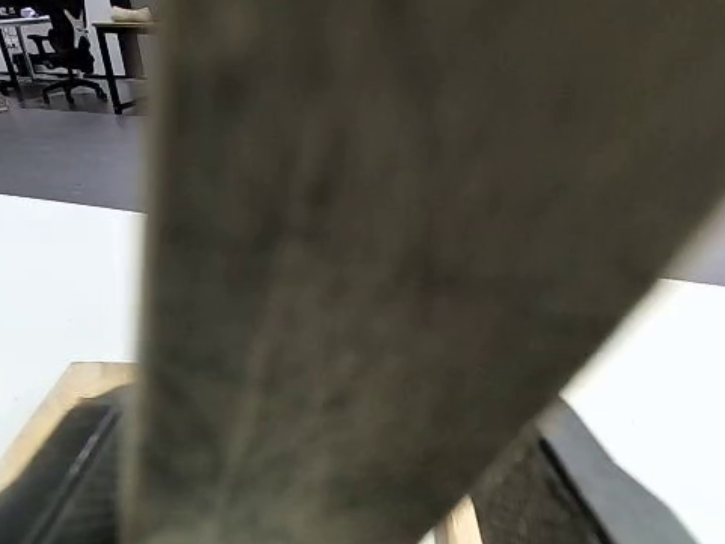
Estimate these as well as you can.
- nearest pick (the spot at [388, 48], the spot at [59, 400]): the spot at [388, 48]
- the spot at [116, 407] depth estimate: 7 cm
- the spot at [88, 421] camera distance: 7 cm
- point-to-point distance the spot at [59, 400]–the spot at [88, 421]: 23 cm
